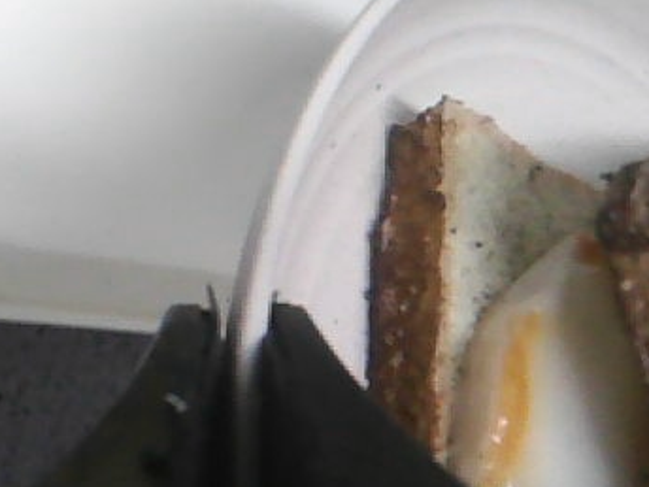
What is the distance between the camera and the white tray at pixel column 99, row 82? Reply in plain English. From the viewpoint of this photo, the white tray at pixel column 99, row 82 is 246 mm away.
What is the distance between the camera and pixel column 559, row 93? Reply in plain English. From the viewpoint of this photo, pixel column 559, row 93 is 205 mm away.
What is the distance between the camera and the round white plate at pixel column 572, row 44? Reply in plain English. From the viewpoint of this photo, the round white plate at pixel column 572, row 44 is 202 mm away.
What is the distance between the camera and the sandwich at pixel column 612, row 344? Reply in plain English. From the viewpoint of this photo, the sandwich at pixel column 612, row 344 is 188 mm away.
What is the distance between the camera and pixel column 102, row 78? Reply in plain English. From the viewpoint of this photo, pixel column 102, row 78 is 247 mm away.
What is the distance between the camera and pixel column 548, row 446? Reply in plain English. From the viewpoint of this photo, pixel column 548, row 446 is 175 mm away.
